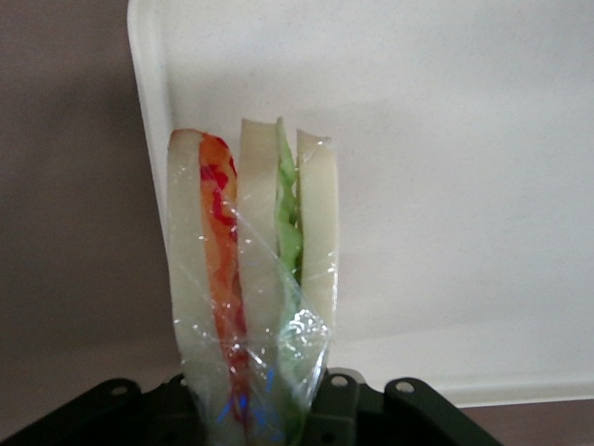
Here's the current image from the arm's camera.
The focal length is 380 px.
Please determine whether the tray @ (451, 137) is closer to the camera than the sandwich @ (250, 242). Answer in JSON.
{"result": false}
Please determine whether point (402, 48) is closer to the camera than point (376, 347). Answer in JSON.
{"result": true}
Please determine whether point (496, 71) is closer to the camera than point (348, 358). Answer in JSON.
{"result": true}
Please determine whether point (373, 331) is closer to the camera than point (494, 172). Answer in JSON.
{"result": false}
What is the distance between the camera and point (86, 231)? Measure in centimeters. Answer in JSON.
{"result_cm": 19.9}
Length of the straight line joining the tray @ (451, 137) and point (402, 48)? Measure in centimeters. Answer in JSON.
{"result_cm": 5.1}
What's the spatial distance between the sandwich @ (250, 242) and point (494, 172)? Measure in centimeters. Answer in JSON.
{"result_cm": 15.4}
